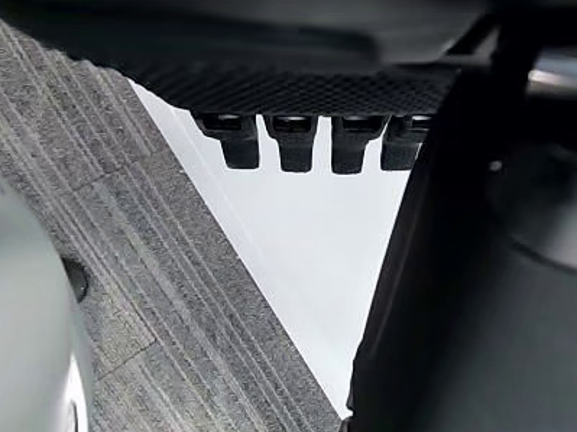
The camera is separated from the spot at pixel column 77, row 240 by 563 millimetres.
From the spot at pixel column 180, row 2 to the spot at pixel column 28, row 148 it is 599 millimetres.
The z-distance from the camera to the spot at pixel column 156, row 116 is 598 millimetres.
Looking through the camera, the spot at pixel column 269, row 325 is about 633 millimetres away.
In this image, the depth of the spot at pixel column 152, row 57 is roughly 59 millimetres.
